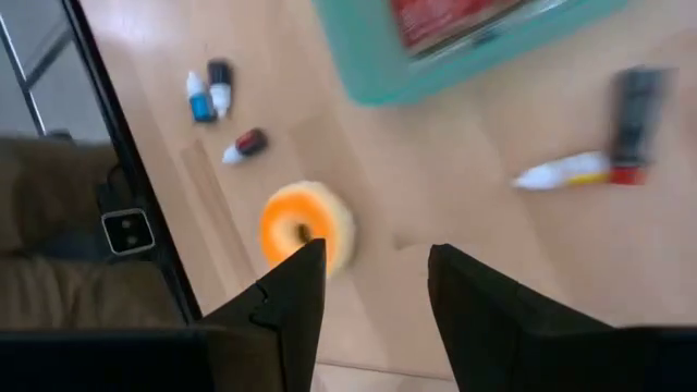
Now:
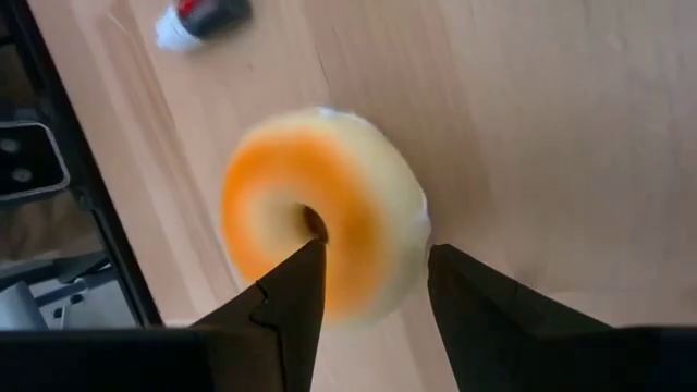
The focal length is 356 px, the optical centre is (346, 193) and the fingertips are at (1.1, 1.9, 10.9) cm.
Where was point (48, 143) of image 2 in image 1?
[144, 221]
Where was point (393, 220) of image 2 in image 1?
[341, 226]
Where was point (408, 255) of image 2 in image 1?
[348, 241]
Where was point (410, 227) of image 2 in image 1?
[347, 228]
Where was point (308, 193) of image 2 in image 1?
[303, 218]
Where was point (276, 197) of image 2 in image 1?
[285, 218]
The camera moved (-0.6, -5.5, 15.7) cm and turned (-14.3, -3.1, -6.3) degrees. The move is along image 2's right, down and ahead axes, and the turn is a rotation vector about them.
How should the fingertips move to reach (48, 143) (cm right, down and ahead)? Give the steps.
In image 1: (144, 221)
Lens distortion: small
Without the rotation = (144, 221) rotated by (14.3, 3.1, 6.3) degrees = (168, 111)
Disparity in x = 168 − 48 = 120 px
Pixels from centre = 168 − 346 = -178 px
Depth = (focal length × move right − pixels from centre × move ahead) ÷ disparity = (356 × (-0.6) − (-178) × 15.7) ÷ 120 = (-213.6 − (-2794.6)) ÷ 120 = 2581 ÷ 120 = 21.5 cm
Right of the camera ≈ -18.2 cm
Down from the camera ≈ -3.1 cm
From the fingertips = (right, down, depth) − fingertips = (-18.2, -3.1, 21.5) − (1.1, 1.9, 10.9) = (-19.3, -5.0, 10.6) cm
Between the fingers? no
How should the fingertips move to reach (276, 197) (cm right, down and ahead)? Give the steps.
In image 1: (285, 218)
Lens distortion: small
Without the rotation = (285, 218) rotated by (14.3, 3.1, 6.3) degrees = (306, 123)
Disparity in y = 123 − 197 = -74 px
Pixels from centre = 123 − 193 = -70 px
Depth = (focal length × move down − pixels from centre × move ahead) ÷ disparity = (356 × (-5.5) − (-70) × 15.7) ÷ (-74) = (-1958 − (-1099)) ÷ (-74) = -859 ÷ (-74) = 11.6 cm
Right of the camera = (x − centre x) × depth ÷ focal length = (276 − 346) × 11.6 ÷ 356 = -2.3 cm
Down from the camera = (y − centre y) × depth ÷ focal length = (197 − 193) × 11.6 ÷ 356 = 0.1 cm
From the fingertips = (right, down, depth) − fingertips = (-2.3, 0.1, 11.6) − (1.1, 1.9, 10.9) = (-3.4, -1.8, 0.7) cm
Between the fingers? maybe
